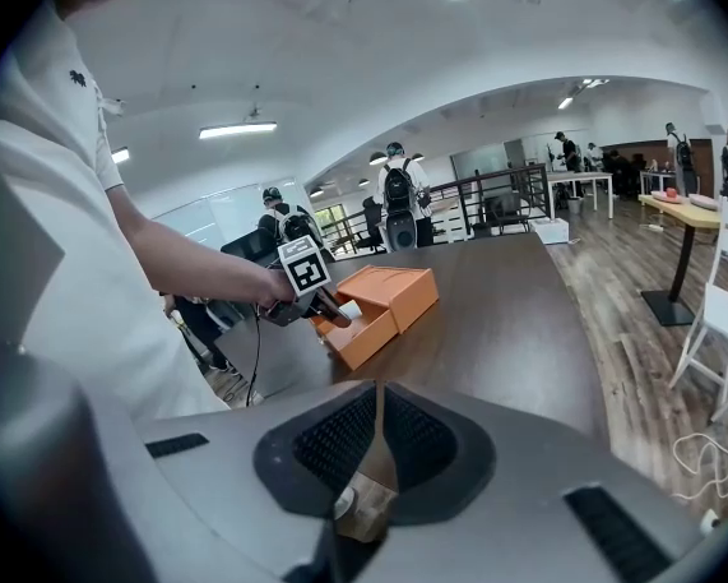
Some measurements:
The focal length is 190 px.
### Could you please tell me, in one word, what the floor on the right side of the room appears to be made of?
Wood

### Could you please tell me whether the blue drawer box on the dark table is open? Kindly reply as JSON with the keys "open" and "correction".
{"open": true, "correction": "The drawer box on the table is orange, not blue."}

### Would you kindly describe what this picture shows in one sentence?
A wide-angle view from a gripper shows a person in a white shirt using a handheld device with a black-and-white marker at an open orange drawer box on a dark table, with several people wearing backpacks in the large room behind.

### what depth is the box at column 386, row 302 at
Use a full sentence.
Relative to the camera, the box at column 386, row 302 sits at a depth of 0.390 m.

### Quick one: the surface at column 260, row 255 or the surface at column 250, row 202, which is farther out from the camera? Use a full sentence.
Of the surface at column 250, row 202 and the surface at column 260, row 255, the one with the larger depth is the surface at column 250, row 202.

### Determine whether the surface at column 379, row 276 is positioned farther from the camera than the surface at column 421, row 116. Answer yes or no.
no

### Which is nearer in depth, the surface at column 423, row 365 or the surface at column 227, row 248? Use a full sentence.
In this photo, of the surface at column 423, row 365 and the surface at column 227, row 248, the one closer to the camera is the surface at column 423, row 365.

